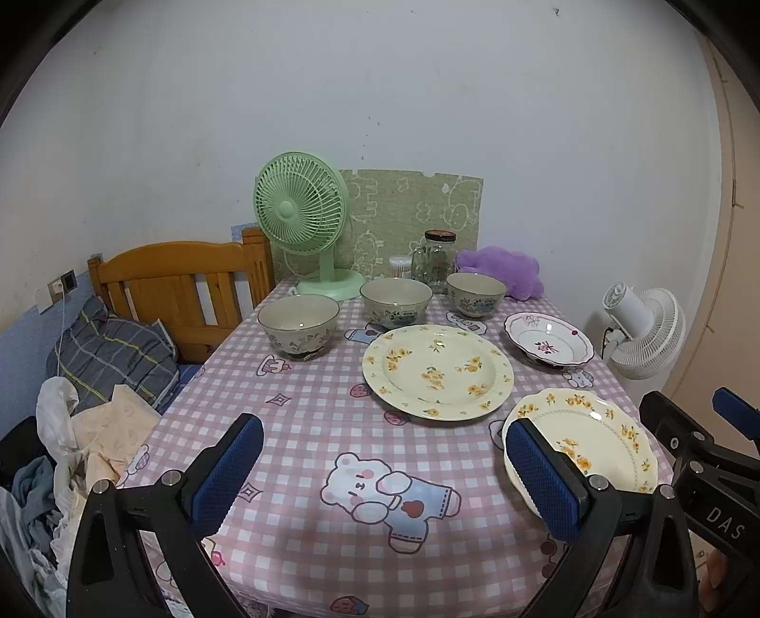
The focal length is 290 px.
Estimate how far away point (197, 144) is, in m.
0.581
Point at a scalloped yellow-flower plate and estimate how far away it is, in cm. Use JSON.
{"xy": [436, 372], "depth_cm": 41.2}
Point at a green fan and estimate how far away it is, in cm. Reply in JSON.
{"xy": [299, 194], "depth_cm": 47.0}
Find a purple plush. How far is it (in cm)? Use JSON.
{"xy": [516, 269], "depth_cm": 63.8}
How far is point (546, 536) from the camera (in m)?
0.194
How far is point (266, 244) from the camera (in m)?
0.714
